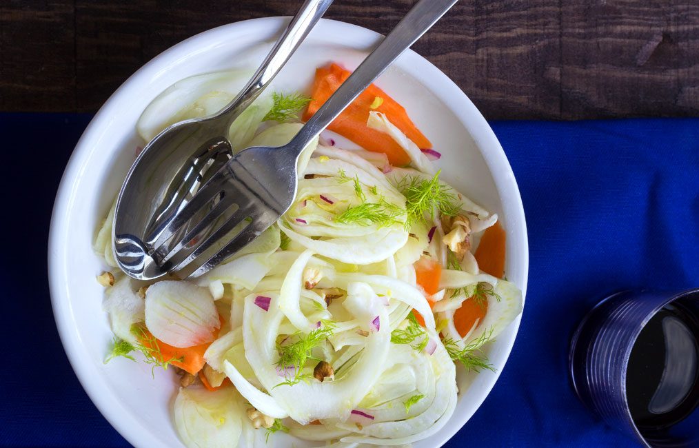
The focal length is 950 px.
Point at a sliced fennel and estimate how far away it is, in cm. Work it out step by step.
Position in the image: (180, 313)
Endpoints: (145, 296), (214, 330)
Size in pixels = √((214 − 145)² + (330 − 296)²) = 77 px
Physical size ≈ 3.7 cm
Depth = focal length × physical size / size in pixels = 950 × 3.7 / 77 = 45.6 cm
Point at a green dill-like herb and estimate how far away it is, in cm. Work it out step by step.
Position in the image: (372, 214)
Endpoints: (335, 216), (404, 213)
Size in pixels = √((404 − 335)² + (216 − 213)²) = 69 px
Physical size ≈ 3.4 cm
Depth = focal length × physical size / size in pixels = 950 × 3.4 / 69 = 46.8 cm
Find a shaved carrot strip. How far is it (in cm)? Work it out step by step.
Position in the image: (360, 115)
Endpoints: (313, 82), (431, 147)
Size in pixels = √((431 − 313)² + (147 − 82)²) = 135 px
Physical size ≈ 6.8 cm
Depth = focal length × physical size / size in pixels = 950 × 6.8 / 135 = 47.9 cm
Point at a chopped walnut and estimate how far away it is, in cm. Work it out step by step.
Position in the image: (458, 236)
Endpoints: (456, 216), (460, 260)
Size in pixels = √((460 − 456)² + (260 − 216)²) = 44 px
Physical size ≈ 2.3 cm
Depth = focal length × physical size / size in pixels = 950 × 2.3 / 44 = 49.7 cm
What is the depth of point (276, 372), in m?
0.455
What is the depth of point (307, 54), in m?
0.466
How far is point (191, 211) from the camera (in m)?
0.452
